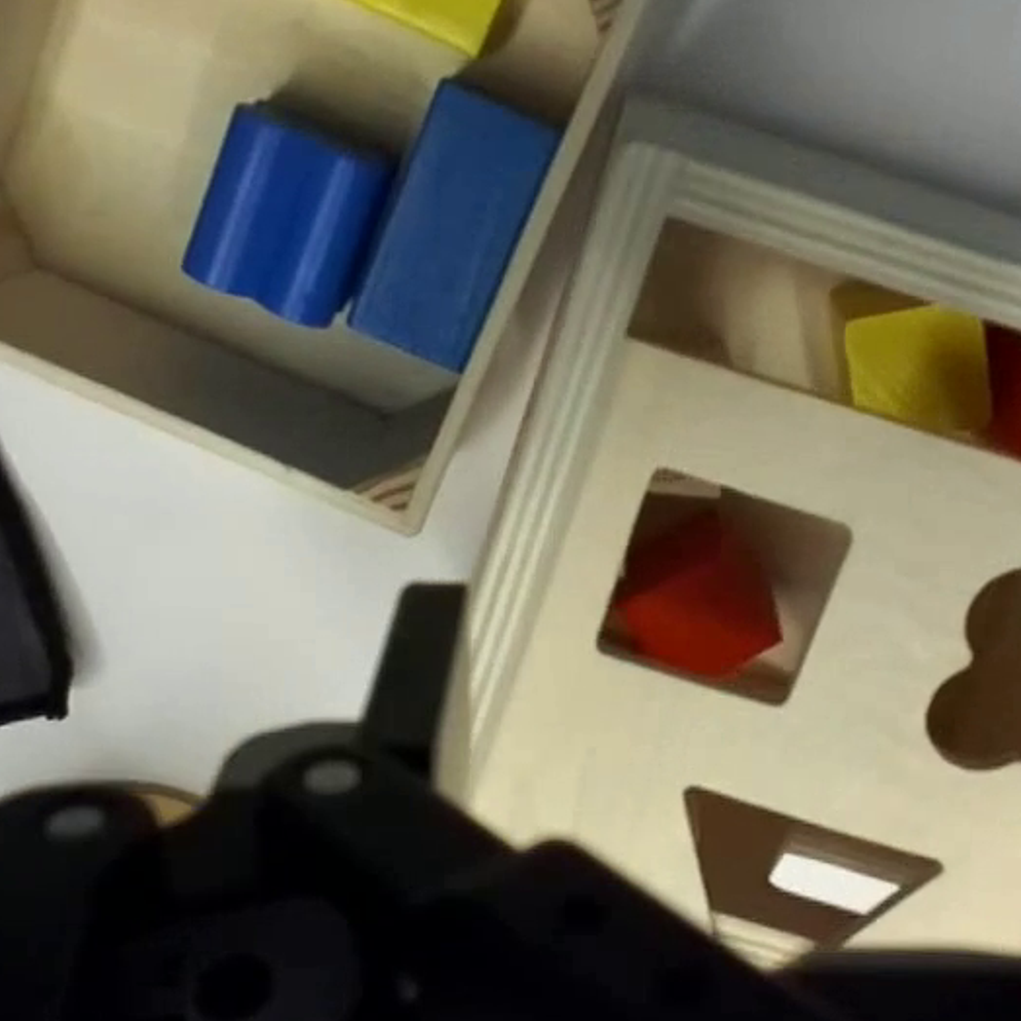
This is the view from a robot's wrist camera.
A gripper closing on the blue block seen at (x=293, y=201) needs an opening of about 4 cm.
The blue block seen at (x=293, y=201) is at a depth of 32 cm.
